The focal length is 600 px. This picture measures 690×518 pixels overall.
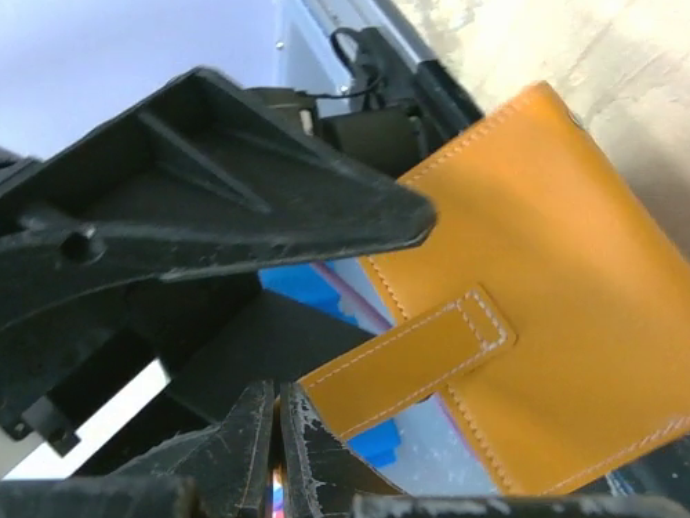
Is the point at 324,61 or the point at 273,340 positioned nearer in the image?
the point at 273,340

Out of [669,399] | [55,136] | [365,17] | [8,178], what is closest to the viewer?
[8,178]

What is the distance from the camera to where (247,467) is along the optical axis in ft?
0.274

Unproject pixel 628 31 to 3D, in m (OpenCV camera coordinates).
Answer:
(0.108, -0.087, 0.245)

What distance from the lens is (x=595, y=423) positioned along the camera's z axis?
16.6 cm

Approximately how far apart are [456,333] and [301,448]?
0.091 meters

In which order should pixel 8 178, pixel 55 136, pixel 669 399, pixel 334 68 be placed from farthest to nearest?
pixel 55 136
pixel 334 68
pixel 669 399
pixel 8 178

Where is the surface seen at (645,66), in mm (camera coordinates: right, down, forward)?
(112, -72, 241)

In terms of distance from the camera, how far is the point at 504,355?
175 millimetres

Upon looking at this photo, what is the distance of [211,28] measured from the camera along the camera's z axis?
1.952ft

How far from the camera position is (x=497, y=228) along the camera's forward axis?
0.600ft

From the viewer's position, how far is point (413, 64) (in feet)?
1.286

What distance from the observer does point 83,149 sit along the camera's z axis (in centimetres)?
14.5

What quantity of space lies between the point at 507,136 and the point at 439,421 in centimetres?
31.5

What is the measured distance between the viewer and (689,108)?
0.228 metres

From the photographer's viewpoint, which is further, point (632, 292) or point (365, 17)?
point (365, 17)

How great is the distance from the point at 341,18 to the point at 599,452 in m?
0.400

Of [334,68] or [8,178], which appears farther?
[334,68]

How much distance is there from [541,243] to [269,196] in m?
0.082

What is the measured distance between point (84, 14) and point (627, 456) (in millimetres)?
557

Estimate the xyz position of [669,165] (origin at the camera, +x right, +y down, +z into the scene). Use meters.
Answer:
(0.122, -0.035, 0.240)

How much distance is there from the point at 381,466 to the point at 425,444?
7.3cm

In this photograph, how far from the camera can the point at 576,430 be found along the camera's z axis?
167 mm
